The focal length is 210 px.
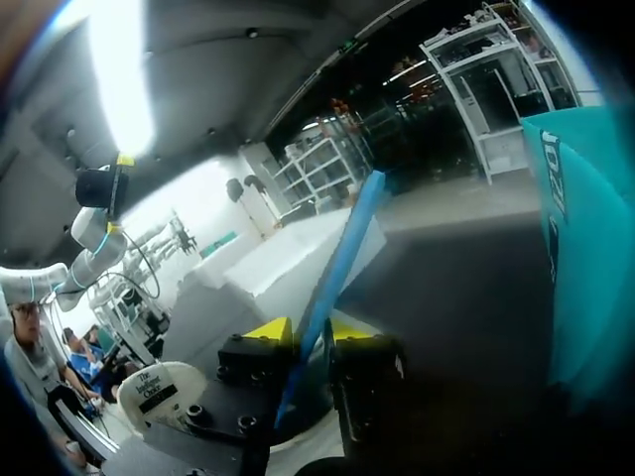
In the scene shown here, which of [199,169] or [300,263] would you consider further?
[199,169]

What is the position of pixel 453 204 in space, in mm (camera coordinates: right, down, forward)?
(1579, -381, 1905)

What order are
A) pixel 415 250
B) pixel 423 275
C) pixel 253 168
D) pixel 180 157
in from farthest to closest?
pixel 253 168 > pixel 180 157 > pixel 415 250 > pixel 423 275

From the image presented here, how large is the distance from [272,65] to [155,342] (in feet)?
14.152

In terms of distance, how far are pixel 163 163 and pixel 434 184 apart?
5.389m

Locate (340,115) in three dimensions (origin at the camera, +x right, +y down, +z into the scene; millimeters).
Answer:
(470, -1953, 2874)

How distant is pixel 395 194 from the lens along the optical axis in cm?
343.2

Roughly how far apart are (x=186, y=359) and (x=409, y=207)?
110.82 inches

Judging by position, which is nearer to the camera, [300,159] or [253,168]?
[300,159]

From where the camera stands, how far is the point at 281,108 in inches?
150.46

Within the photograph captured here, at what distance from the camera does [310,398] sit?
18.1 centimetres

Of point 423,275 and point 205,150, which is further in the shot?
point 205,150

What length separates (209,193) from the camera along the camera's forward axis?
4224 millimetres

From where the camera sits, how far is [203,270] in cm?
89.8

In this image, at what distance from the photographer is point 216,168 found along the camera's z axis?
14.337 feet

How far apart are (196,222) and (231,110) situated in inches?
98.61

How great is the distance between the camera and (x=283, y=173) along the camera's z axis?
500.5cm

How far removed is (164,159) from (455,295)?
5.266 metres

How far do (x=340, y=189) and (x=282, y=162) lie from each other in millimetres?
2278

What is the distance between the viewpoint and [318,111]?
4.014 metres

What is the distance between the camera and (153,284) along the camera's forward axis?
3083 mm

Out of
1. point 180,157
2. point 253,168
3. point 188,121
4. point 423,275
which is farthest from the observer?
point 253,168

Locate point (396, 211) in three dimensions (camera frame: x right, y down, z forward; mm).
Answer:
(1175, -379, 2703)
